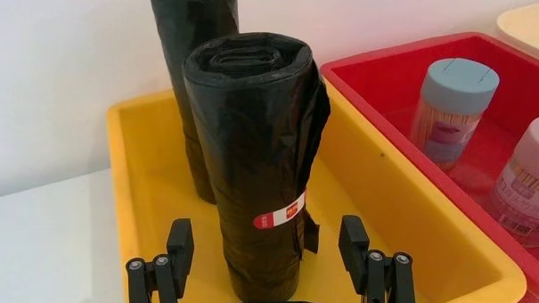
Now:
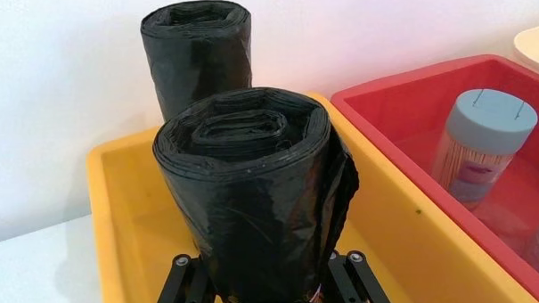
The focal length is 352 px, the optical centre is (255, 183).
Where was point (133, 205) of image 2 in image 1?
[145, 159]
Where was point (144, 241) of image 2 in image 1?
[154, 190]
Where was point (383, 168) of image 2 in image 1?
[357, 122]
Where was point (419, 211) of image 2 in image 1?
[382, 155]
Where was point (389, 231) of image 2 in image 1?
[363, 179]
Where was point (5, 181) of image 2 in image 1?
[39, 135]
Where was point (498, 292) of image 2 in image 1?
[440, 214]
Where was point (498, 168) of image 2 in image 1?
[465, 128]
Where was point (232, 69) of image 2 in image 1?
[221, 26]
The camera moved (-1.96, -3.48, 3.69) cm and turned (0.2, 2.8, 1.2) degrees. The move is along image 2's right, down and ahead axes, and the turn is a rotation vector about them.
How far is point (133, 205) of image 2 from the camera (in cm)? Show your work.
In image 1: (145, 159)
Lens distortion: small
Corrected for the turn = (145, 159) rotated by (-0.2, -2.8, -1.2) degrees = (125, 162)
Shift in y = 162 - 205 = -43 px
Pixels from centre = 162 - 183 = -21 px
Depth = (focal length * move down - pixels from centre * move ahead) / shift = (352 * (-3.48) - (-21) * 3.69) / (-43) = (-1224.96 - (-77.49)) / (-43) = -1147.47 / (-43) = 26.7 cm
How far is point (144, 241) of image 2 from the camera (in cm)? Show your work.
In image 1: (154, 190)
Lens distortion: small
Corrected for the turn = (154, 190) rotated by (-0.2, -2.8, -1.2) degrees = (135, 194)
Shift in y = 194 - 241 = -47 px
Pixels from centre = 194 - 183 = 11 px
Depth = (focal length * move down - pixels from centre * move ahead) / shift = (352 * (-3.48) - 11 * 3.69) / (-47) = (-1224.96 - 40.59) / (-47) = -1265.55 / (-47) = 26.9 cm
